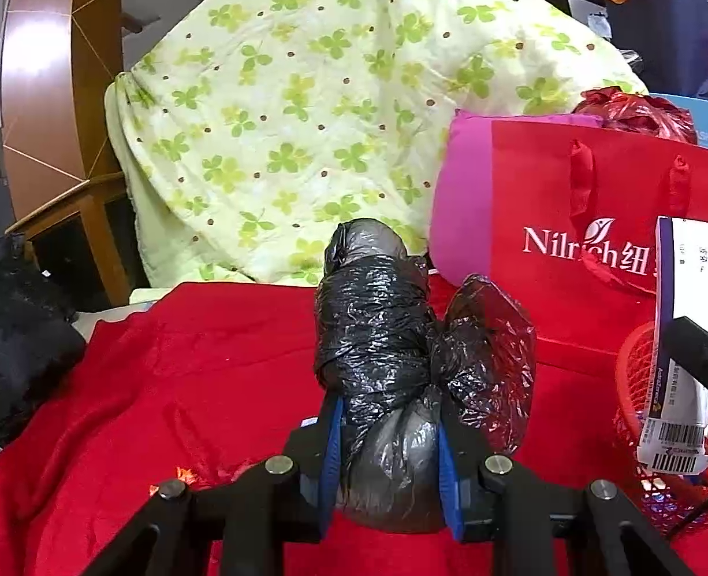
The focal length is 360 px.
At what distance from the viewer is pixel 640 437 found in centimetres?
11.2

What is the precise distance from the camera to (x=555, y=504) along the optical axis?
0.195 feet

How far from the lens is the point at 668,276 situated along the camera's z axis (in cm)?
11.9

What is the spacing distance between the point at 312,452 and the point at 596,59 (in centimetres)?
82.1

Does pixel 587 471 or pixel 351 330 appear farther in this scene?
pixel 587 471

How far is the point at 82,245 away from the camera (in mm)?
851

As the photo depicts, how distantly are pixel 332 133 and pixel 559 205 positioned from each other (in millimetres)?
784

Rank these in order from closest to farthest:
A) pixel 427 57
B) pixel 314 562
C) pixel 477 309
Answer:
pixel 477 309
pixel 314 562
pixel 427 57

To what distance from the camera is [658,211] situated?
0.288 m

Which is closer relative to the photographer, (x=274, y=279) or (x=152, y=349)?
(x=152, y=349)

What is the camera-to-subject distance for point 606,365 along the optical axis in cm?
39.3

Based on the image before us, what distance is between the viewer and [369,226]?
13.7cm

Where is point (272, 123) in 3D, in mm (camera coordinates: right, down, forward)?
(-251, -493, 967)

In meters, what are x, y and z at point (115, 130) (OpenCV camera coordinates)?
(-0.788, -0.521, 0.884)

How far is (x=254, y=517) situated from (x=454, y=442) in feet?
0.174

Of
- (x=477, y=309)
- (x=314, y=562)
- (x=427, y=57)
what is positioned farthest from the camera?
(x=427, y=57)

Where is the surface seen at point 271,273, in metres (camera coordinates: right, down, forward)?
(-0.220, -0.038, 0.926)

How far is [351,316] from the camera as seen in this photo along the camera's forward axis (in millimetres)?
116

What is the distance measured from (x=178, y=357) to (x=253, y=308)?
0.195 m

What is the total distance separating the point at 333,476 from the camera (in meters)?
0.084

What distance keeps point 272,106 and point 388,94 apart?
34.5cm

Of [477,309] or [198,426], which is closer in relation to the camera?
[477,309]

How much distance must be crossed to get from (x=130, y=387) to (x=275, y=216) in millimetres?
613
